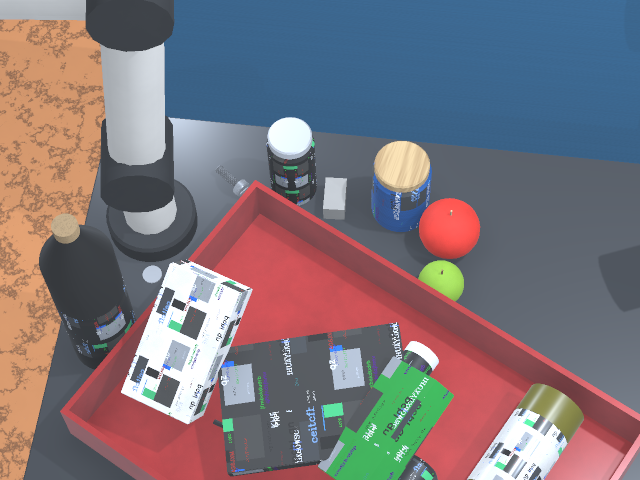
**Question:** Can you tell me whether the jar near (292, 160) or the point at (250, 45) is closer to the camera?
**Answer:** jar near (292, 160)

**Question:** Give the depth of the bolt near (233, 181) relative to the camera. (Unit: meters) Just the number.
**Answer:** 2.00

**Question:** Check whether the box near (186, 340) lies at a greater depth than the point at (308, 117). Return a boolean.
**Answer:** False

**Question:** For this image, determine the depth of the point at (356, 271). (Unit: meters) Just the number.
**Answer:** 1.93

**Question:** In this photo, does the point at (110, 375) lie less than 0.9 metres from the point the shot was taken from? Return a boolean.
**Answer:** False

